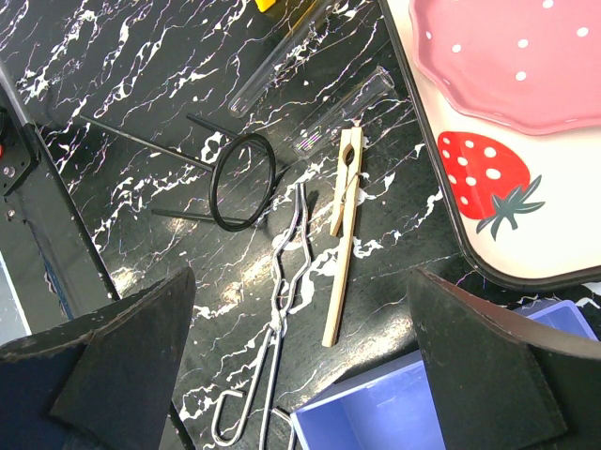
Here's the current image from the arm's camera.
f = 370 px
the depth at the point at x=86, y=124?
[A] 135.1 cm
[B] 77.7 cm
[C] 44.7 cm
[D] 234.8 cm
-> [C]
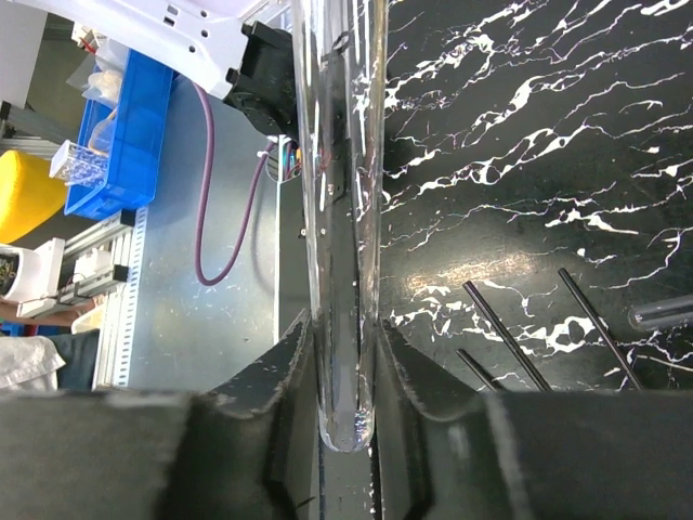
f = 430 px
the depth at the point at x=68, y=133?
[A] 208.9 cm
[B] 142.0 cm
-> [A]
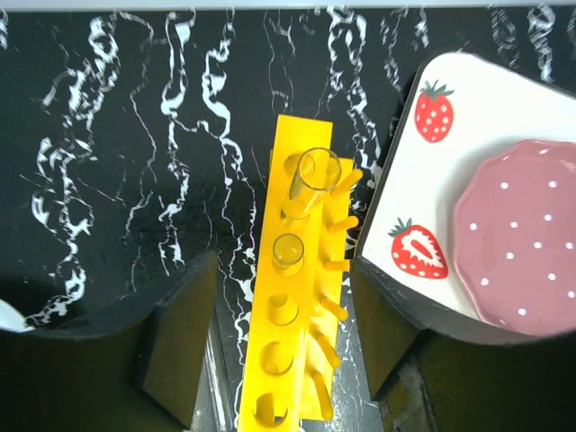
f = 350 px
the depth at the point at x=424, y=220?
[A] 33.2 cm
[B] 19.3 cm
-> [A]
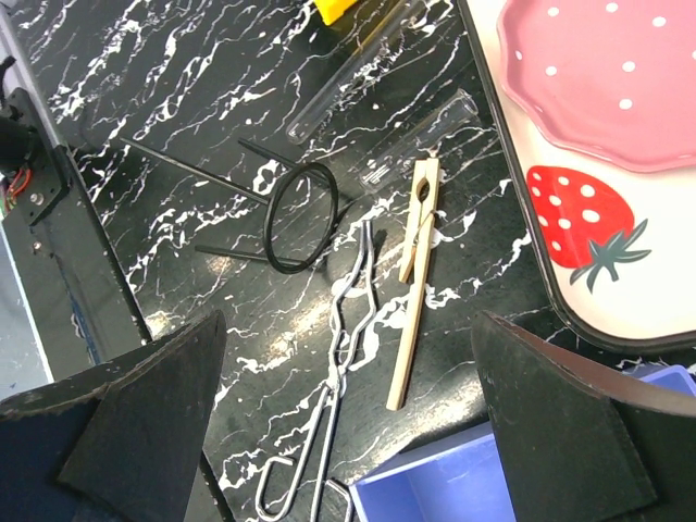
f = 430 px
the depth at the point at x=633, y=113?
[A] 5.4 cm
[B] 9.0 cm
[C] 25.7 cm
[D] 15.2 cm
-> [C]
